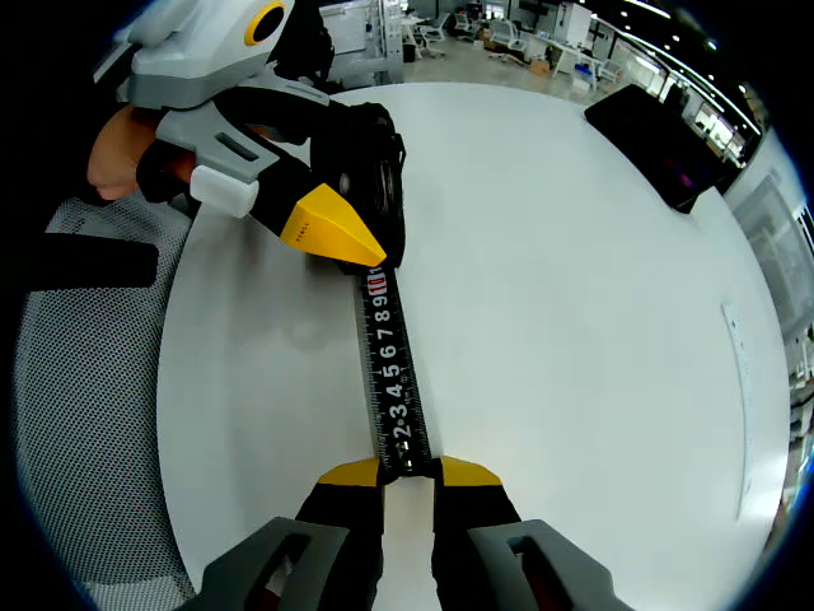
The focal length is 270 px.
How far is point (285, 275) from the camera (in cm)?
17.0
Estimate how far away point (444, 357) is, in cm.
14.5
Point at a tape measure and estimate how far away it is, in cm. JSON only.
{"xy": [394, 401], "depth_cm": 11.6}
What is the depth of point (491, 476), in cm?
8.3
